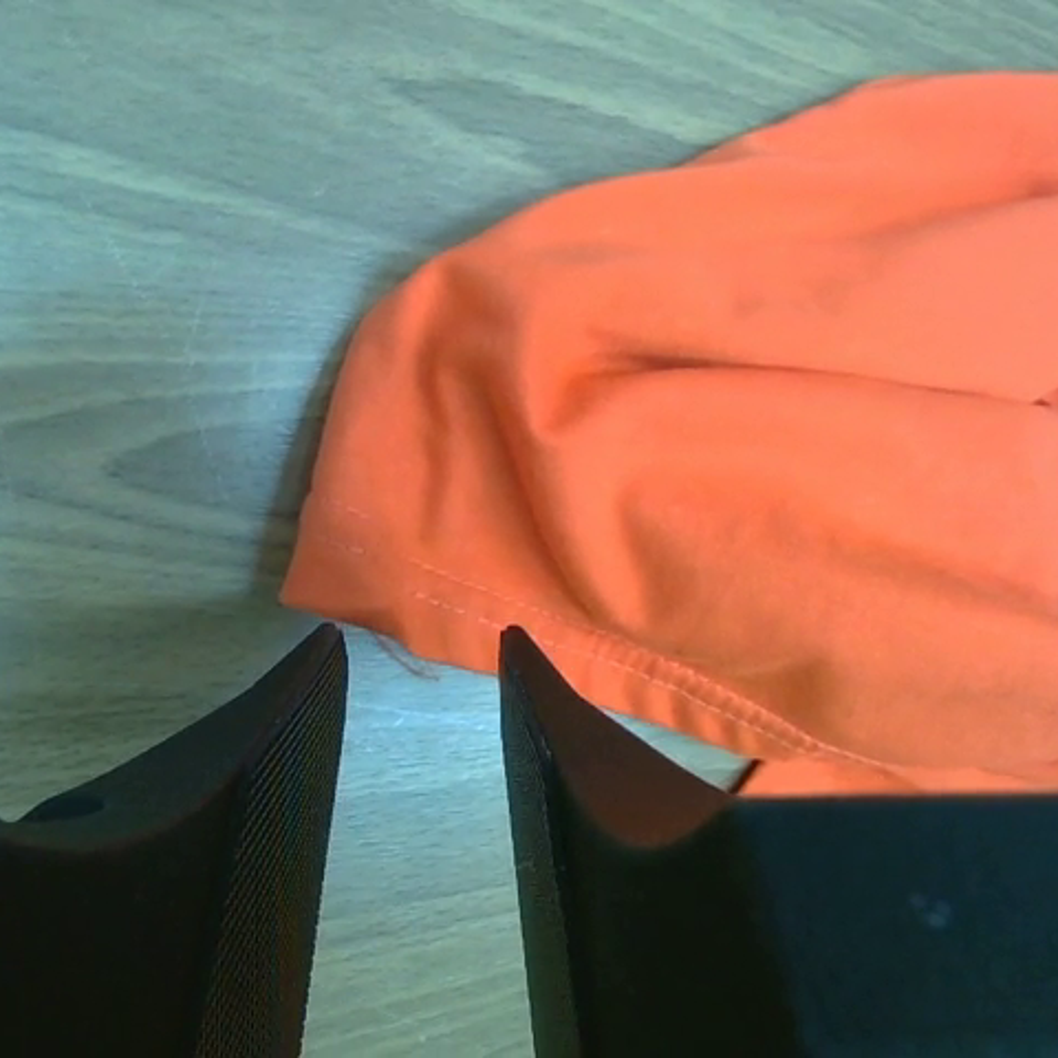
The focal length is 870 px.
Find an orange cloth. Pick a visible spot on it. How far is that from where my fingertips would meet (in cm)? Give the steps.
Where the fingertips would meet: pixel (420, 635), depth ≈ 14.9 cm
Orange cloth: pixel (772, 419), depth ≈ 17.8 cm
Forward = object depth - fingertip depth = 17.8 - 14.9 = 2.9 cm
Right of the fingertips ≈ 7.2 cm
Down from the fingertips ≈ -4.1 cm
Distance = √(forward² + right² + down²) = √(2.9² + 7.2² + (-4.1)²) = 8.8 cm
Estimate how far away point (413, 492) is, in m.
0.163
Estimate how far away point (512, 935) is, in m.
0.203
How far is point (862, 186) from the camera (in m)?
0.201
